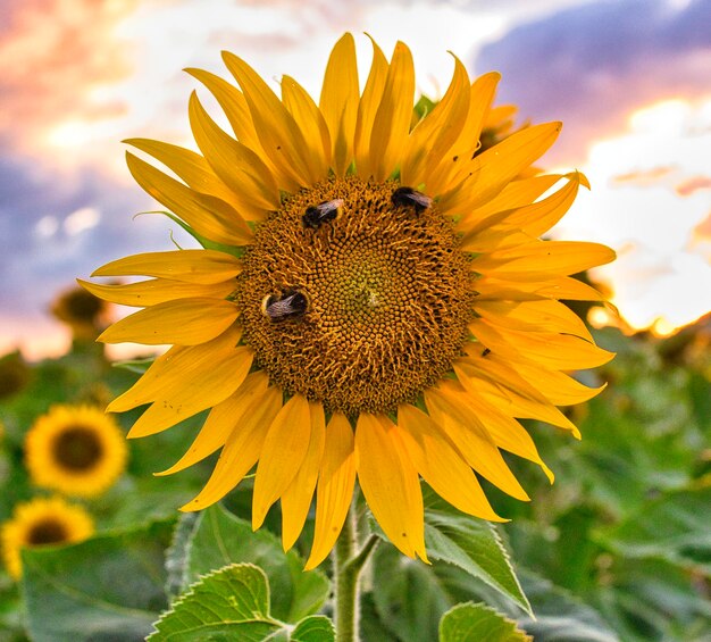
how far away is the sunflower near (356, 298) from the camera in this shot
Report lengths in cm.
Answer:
44.8
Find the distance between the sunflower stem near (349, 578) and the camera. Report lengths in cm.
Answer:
44.4
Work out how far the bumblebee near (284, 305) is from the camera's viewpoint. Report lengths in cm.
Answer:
43.2
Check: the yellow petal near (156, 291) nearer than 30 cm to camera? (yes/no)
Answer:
no
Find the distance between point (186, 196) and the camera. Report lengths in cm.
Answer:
43.0
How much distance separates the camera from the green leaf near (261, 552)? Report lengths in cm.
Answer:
48.2
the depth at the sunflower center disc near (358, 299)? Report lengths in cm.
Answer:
44.8
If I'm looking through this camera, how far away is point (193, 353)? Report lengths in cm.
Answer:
44.0
